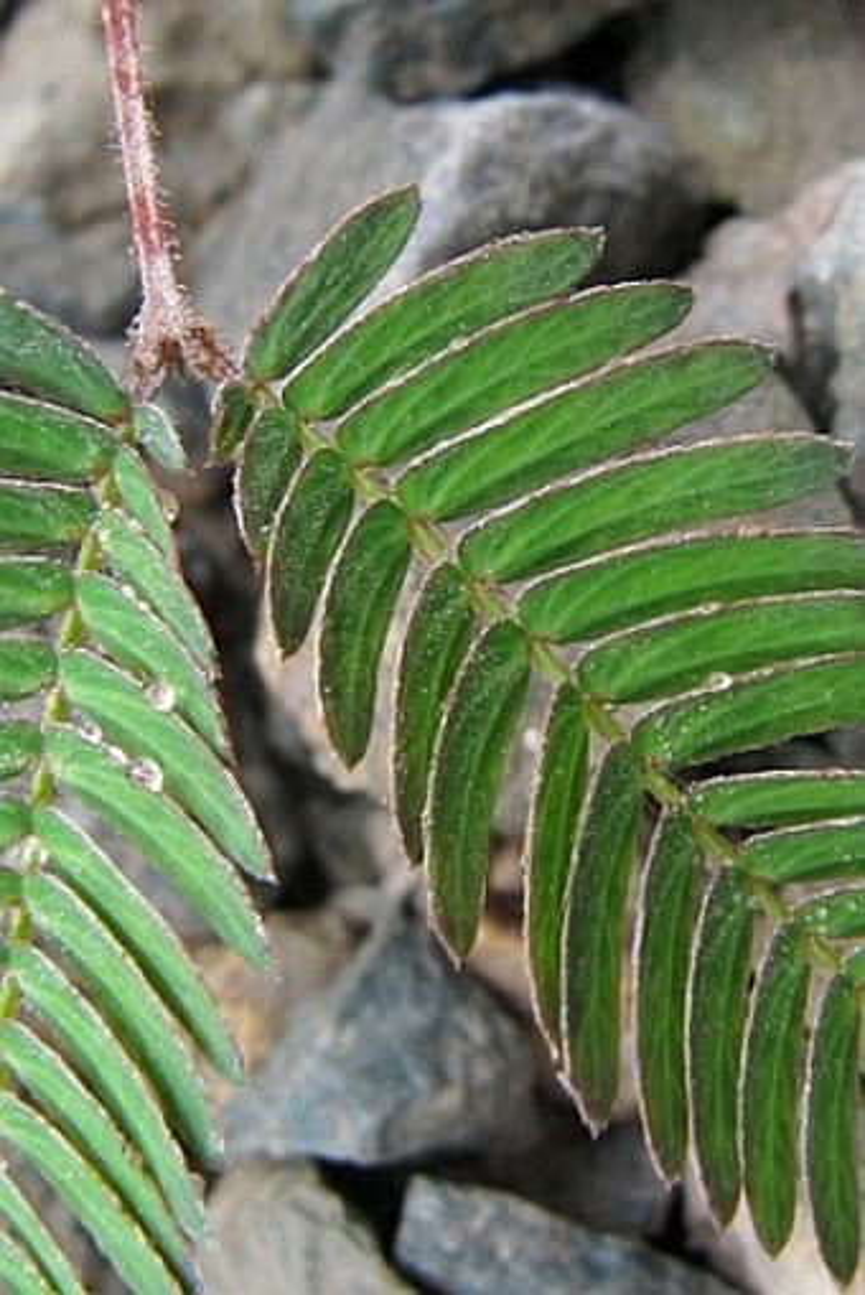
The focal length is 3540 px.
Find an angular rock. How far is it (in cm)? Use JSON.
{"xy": [456, 186], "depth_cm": 11.4}
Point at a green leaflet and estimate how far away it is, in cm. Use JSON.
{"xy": [647, 499], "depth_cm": 9.1}
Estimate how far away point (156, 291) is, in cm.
9.9
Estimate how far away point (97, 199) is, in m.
0.132
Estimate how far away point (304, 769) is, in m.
0.120
